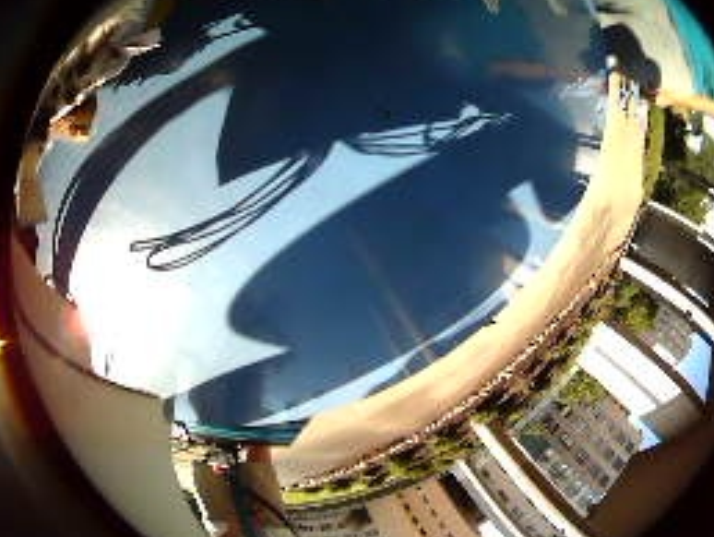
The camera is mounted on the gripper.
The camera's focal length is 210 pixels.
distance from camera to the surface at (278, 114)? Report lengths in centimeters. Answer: 8 cm
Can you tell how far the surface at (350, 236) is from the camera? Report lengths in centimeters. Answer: 12 cm
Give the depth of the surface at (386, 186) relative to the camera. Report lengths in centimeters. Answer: 11 cm
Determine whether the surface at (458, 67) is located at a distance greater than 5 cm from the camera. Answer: yes
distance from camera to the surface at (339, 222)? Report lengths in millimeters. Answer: 112 mm
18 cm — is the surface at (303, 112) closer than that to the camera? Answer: yes
